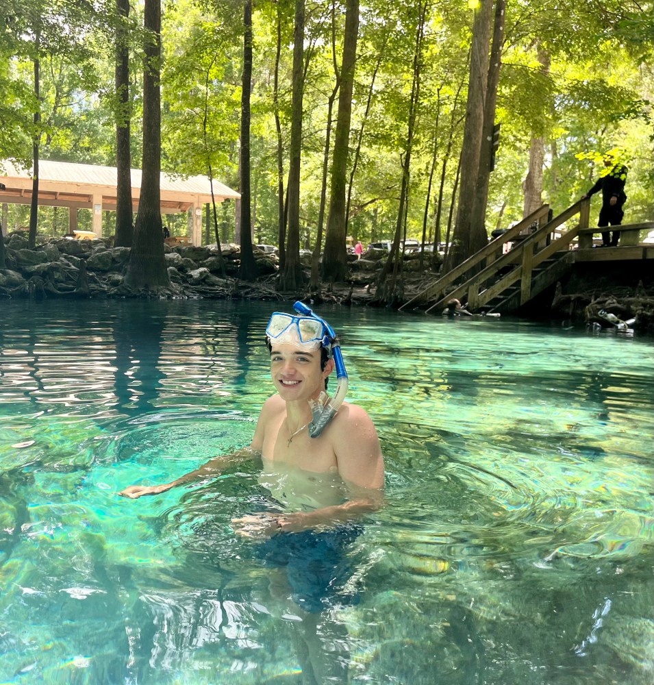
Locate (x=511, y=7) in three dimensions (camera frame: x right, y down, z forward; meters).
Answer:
(5.76, -10.48, 22.75)

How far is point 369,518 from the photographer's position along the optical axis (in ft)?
11.5

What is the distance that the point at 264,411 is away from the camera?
416 centimetres

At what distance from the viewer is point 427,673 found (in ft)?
7.73

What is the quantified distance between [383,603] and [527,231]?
19474mm

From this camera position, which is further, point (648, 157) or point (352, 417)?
point (648, 157)

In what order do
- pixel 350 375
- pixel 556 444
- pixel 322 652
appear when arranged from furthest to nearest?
pixel 350 375
pixel 556 444
pixel 322 652

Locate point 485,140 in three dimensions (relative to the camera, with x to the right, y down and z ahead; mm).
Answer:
(4255, -5424, 19562)

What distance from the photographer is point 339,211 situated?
22.9m

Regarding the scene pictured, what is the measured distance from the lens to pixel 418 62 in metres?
20.0

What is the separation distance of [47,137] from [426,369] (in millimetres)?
34938

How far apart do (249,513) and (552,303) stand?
52.1 ft

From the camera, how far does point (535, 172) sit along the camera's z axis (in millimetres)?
28969

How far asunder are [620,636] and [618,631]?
0.04m

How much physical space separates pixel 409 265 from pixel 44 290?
12285 mm

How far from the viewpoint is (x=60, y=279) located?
1980 centimetres

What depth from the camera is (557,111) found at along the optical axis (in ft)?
77.0

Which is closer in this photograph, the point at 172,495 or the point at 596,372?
the point at 172,495

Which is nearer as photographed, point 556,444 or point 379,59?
point 556,444

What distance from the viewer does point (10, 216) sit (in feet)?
204

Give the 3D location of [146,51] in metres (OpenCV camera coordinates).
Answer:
(-4.26, -6.86, 17.16)

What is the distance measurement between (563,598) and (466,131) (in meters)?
19.0

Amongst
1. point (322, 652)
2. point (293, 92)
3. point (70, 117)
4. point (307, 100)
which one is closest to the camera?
point (322, 652)
